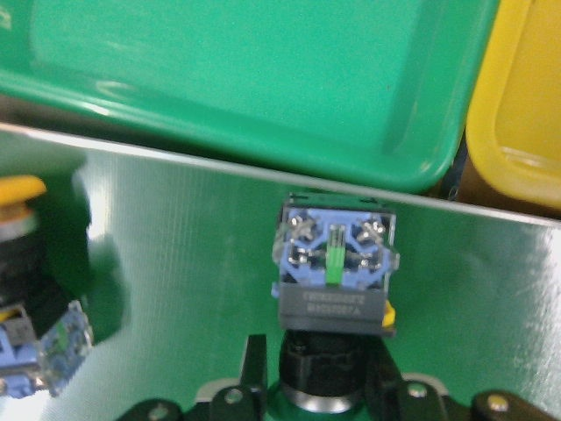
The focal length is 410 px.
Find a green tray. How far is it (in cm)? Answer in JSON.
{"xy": [345, 91], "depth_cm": 22.5}
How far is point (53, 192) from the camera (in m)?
0.162
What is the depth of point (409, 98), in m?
0.227
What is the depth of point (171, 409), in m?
0.105
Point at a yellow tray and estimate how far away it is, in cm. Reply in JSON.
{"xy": [514, 109], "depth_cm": 22.9}
